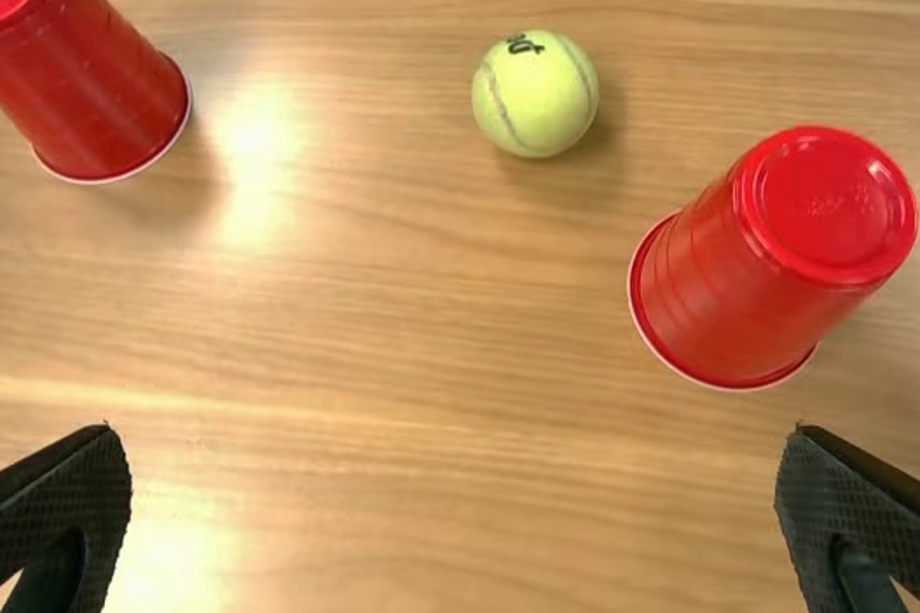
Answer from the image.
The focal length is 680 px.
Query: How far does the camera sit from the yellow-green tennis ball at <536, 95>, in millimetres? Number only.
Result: 325
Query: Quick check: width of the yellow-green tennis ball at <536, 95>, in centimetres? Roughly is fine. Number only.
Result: 6
